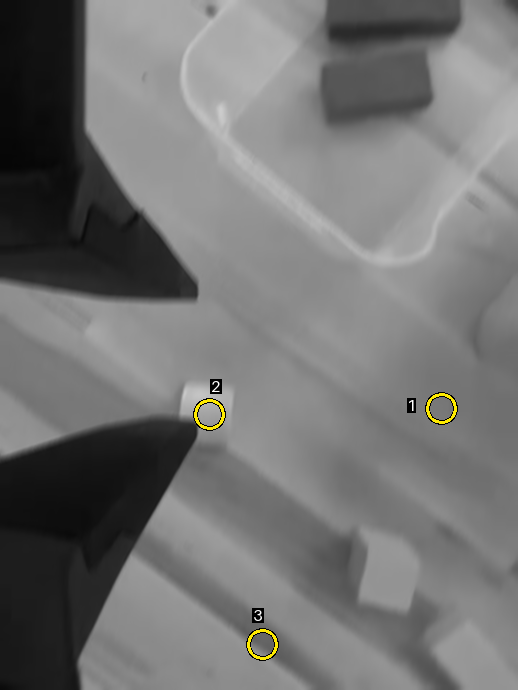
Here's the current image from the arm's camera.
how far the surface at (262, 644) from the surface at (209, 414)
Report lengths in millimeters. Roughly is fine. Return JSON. {"result_mm": 151}
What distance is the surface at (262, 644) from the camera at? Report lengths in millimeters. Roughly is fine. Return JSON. {"result_mm": 296}
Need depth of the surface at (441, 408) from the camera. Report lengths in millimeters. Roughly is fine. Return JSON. {"result_mm": 289}
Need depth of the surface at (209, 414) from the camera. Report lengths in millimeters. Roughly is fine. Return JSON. {"result_mm": 274}
